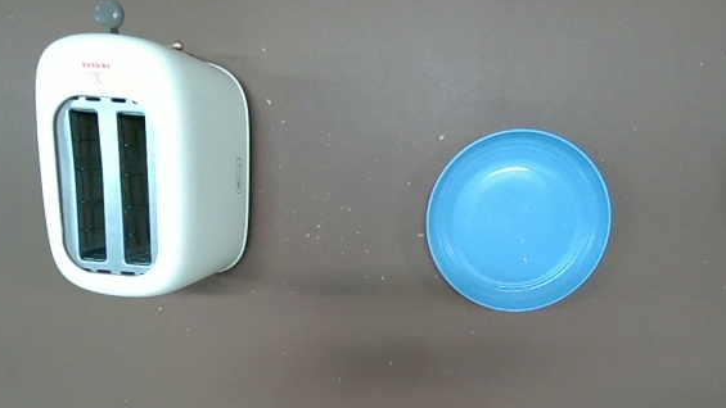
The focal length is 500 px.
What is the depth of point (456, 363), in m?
0.61
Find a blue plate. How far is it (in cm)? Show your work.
Pixel: (518, 216)
Endpoints: (427, 220), (609, 220)
Apparent size = 609 - 427 = 182 px
Physical size: about 19.7 cm
Distance = focal length * physical size / apparent size = 500 * 19.7 / 182 = 54.1 cm
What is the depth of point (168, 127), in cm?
40.8
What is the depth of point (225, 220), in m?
0.51
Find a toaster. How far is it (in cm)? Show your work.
Pixel: (144, 121)
Endpoints: (142, 39), (142, 295)
Apparent size = 295 - 39 = 256 px
Physical size: about 21.5 cm
Distance = focal length * physical size / apparent size = 500 * 21.5 / 256 = 42.0 cm
